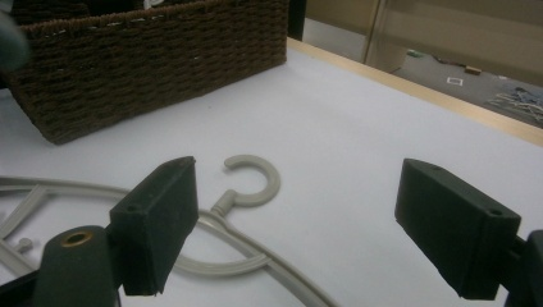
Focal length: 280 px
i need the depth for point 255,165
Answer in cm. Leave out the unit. 29.6
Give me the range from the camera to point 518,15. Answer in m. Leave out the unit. 1.240
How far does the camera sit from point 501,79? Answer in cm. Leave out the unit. 213.9
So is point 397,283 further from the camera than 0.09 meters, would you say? Yes.
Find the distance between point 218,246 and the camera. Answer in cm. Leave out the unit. 22.5
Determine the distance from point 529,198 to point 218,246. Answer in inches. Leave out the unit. 11.9
